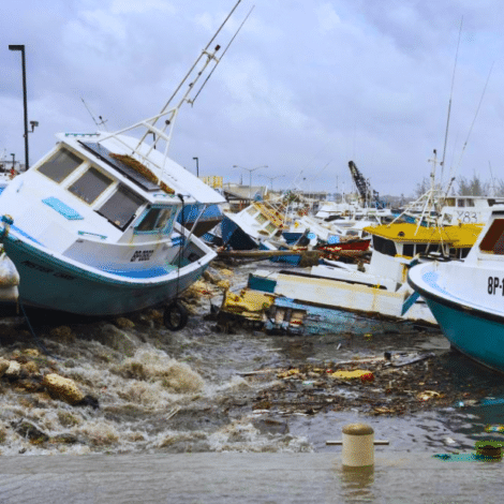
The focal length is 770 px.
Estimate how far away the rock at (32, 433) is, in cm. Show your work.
Edges: (19, 422), (46, 442)
Actual span ≈ 37.5 cm
Span in the image = √((46 − 19)² + (442 − 422)²) = 34 px
Depth = focal length × actual span / span in the image = 770 × 37.5 / 34 = 849.3 cm
